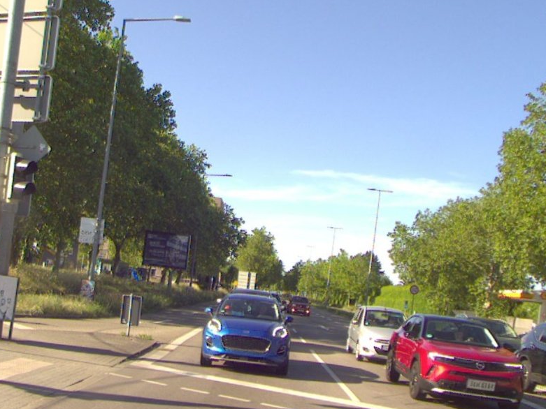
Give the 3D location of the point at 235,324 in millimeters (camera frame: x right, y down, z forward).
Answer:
(-775, 2325, 13841)

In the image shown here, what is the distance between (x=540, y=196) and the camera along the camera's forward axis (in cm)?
4668

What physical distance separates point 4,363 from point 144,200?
1265 inches

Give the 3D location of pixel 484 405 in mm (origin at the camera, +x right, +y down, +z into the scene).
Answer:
(3911, 3663, 13559)

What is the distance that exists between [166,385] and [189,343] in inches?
329

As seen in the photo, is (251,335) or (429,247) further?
(429,247)

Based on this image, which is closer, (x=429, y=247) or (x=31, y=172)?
(x=31, y=172)

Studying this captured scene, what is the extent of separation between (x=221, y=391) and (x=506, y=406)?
5.17 metres

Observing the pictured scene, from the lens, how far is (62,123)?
28.3 m

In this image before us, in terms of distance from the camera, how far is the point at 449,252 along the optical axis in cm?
7320

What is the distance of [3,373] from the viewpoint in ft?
30.3

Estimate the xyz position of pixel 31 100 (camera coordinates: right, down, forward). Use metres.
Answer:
(-3.24, -1.38, 9.06)

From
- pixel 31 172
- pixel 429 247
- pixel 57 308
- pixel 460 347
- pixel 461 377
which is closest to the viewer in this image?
pixel 31 172

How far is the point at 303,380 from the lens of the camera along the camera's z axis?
1389cm

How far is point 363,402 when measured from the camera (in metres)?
11.7

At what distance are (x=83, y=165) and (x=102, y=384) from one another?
19562 mm

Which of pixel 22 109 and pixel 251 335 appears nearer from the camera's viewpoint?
pixel 22 109

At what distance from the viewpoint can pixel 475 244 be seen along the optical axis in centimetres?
6989

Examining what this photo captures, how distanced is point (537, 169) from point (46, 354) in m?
41.8

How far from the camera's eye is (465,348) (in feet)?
42.4

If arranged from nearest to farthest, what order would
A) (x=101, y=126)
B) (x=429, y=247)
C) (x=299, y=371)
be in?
(x=299, y=371) < (x=101, y=126) < (x=429, y=247)

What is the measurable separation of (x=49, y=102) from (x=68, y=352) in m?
5.80

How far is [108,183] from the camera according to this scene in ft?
109
